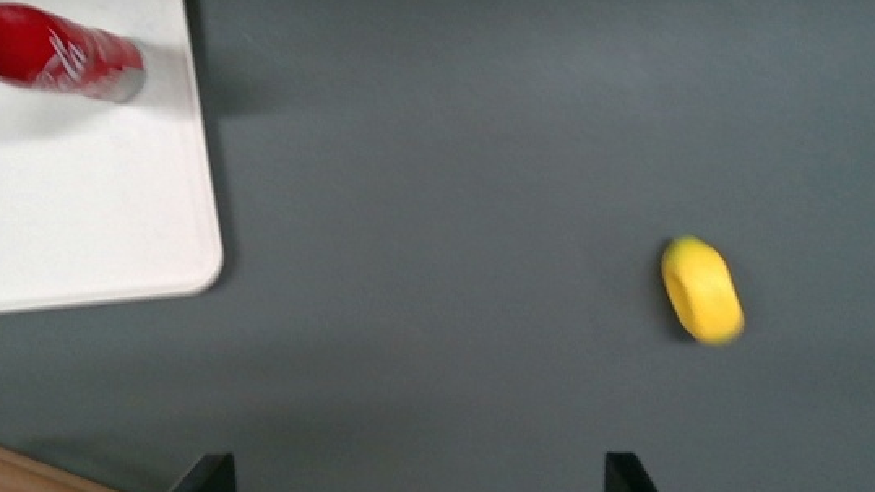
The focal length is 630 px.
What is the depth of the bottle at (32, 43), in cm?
37.0
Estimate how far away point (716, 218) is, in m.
0.515
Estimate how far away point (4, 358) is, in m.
0.524
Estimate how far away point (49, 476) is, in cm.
51.3
